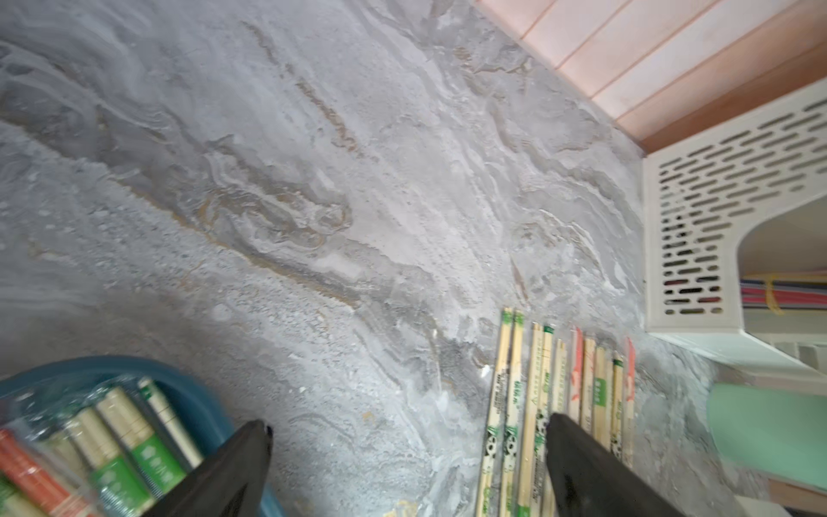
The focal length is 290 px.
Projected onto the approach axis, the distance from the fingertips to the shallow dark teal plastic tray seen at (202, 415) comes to 44 mm.
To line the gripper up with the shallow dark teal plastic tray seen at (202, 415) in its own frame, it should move 111 mm to the left and 52 mm down.
